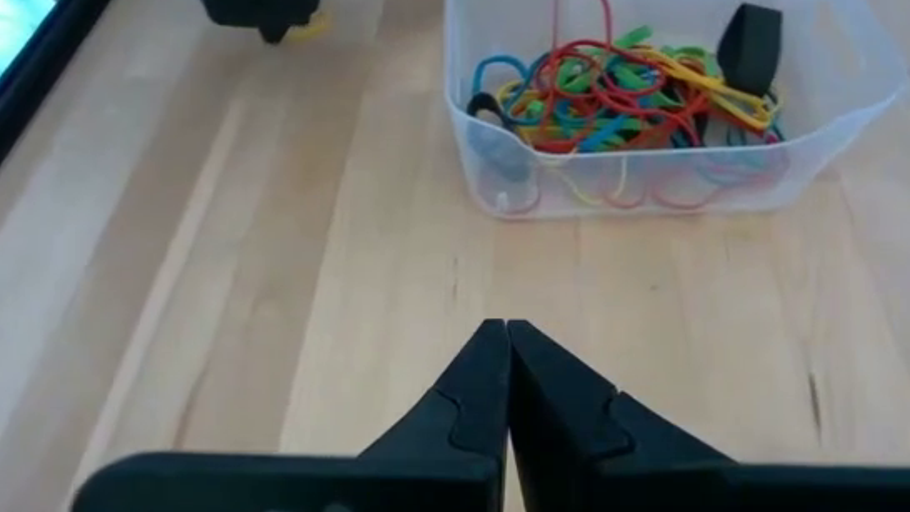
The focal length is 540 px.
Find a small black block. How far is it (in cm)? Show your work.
Position in the image: (750, 45)
Edges: (721, 41), (779, 55)
Apparent size = √((779 - 721)² + (55 - 41)²) = 60 px
True size ≈ 3.3 cm
Depth = focal length × true size / apparent size = 540 × 3.3 / 60 = 29.7 cm
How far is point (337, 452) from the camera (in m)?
0.242
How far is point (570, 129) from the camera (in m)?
0.303
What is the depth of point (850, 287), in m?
0.261
